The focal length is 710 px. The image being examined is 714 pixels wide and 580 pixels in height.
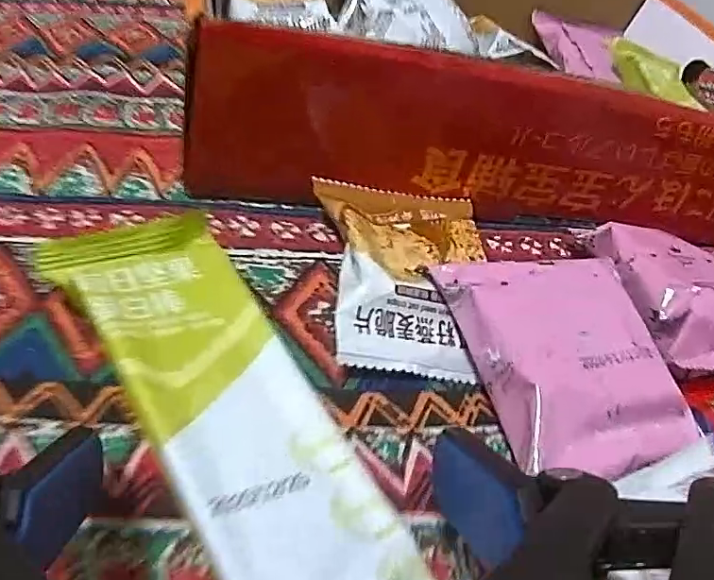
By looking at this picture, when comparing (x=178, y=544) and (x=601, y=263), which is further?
(x=601, y=263)

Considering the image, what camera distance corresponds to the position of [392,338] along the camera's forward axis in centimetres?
21.0

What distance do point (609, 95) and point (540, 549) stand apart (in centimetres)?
20.5

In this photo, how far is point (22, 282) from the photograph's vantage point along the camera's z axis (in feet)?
0.66

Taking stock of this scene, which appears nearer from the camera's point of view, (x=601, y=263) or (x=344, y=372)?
(x=344, y=372)

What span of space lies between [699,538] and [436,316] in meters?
0.14

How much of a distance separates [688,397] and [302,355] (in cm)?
13.5

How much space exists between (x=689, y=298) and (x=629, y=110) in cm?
7.4

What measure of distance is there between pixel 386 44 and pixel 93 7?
23.5 centimetres

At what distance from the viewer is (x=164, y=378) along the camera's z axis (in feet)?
0.53

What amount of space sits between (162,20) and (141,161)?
151 millimetres

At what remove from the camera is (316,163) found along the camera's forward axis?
0.815 feet

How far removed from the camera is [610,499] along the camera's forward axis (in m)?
0.10

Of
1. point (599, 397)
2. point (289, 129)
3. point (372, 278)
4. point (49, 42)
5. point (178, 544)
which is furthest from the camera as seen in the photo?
point (49, 42)

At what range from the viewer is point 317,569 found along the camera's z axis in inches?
5.30

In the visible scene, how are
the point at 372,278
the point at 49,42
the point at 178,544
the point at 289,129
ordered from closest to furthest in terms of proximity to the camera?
the point at 178,544
the point at 372,278
the point at 289,129
the point at 49,42

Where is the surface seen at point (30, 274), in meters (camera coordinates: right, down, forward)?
(-0.101, -0.004, 0.204)

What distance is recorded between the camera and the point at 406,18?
0.37 meters

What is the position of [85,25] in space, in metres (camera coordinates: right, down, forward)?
(-0.147, -0.146, 0.348)

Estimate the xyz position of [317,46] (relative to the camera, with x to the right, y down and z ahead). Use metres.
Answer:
(-0.011, -0.078, 0.217)

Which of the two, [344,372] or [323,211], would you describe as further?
[323,211]

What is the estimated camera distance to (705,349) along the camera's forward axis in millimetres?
229

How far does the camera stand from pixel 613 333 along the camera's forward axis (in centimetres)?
20.8
